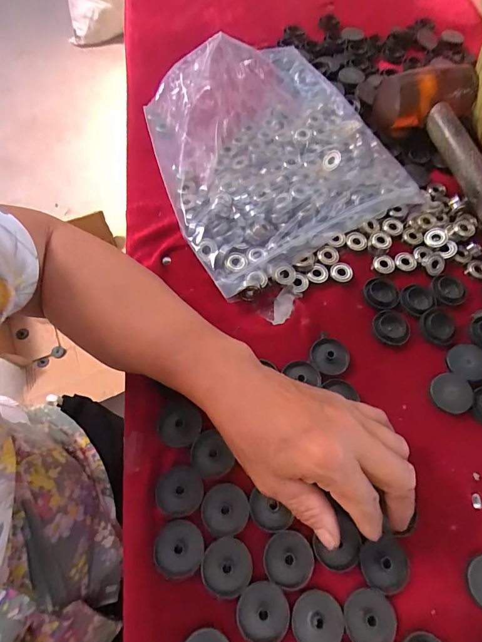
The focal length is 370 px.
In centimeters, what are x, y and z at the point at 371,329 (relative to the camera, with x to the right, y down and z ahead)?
(11.8, 0.8, 32.9)

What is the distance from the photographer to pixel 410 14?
64.0 cm

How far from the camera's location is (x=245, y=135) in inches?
16.28

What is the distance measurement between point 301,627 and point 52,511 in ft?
0.721

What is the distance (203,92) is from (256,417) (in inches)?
13.84

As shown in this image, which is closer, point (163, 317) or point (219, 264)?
point (163, 317)

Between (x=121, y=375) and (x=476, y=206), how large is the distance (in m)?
0.927

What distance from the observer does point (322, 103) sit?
1.416ft

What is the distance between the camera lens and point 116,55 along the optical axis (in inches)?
54.66

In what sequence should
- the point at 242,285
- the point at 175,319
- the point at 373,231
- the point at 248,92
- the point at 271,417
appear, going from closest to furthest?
the point at 271,417 → the point at 175,319 → the point at 242,285 → the point at 373,231 → the point at 248,92

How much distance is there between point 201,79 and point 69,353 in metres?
0.832

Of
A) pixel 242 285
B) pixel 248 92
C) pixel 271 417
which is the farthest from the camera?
pixel 248 92

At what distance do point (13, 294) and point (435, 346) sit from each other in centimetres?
34.5

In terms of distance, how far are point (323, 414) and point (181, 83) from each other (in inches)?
14.30

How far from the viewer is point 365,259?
1.195ft

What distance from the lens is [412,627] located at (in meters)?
0.240

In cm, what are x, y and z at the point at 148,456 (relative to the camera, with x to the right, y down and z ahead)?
(-7.0, 10.2, 27.5)

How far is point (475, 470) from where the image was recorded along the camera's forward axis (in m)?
0.284

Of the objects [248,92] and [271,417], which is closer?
[271,417]

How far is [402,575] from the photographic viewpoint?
0.246 meters

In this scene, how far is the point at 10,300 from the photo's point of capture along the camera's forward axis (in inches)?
10.58

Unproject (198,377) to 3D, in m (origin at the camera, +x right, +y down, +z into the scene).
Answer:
(-0.028, 0.037, 0.238)

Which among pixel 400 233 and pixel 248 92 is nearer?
pixel 400 233
